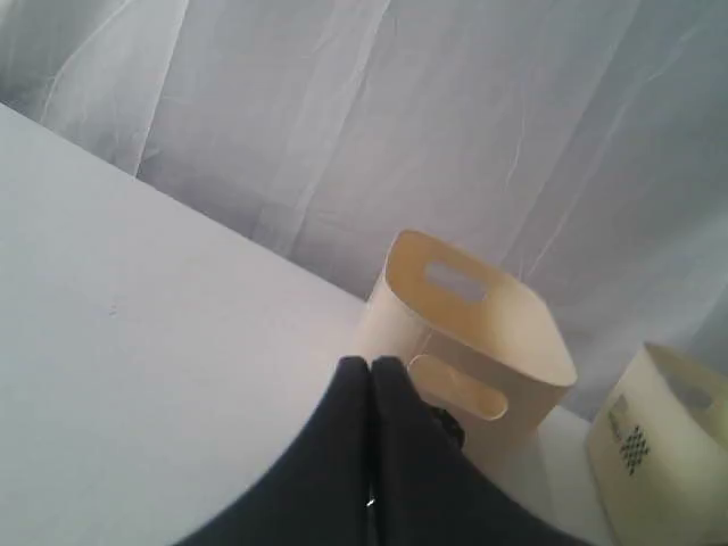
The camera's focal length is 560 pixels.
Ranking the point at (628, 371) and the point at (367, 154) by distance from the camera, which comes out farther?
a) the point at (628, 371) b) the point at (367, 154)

b

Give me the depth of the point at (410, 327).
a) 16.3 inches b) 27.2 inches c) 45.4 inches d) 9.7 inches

a

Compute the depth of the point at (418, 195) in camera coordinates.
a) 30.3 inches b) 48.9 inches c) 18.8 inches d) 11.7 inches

a

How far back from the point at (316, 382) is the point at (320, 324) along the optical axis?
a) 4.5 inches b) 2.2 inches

a

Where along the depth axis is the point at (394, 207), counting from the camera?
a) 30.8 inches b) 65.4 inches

a

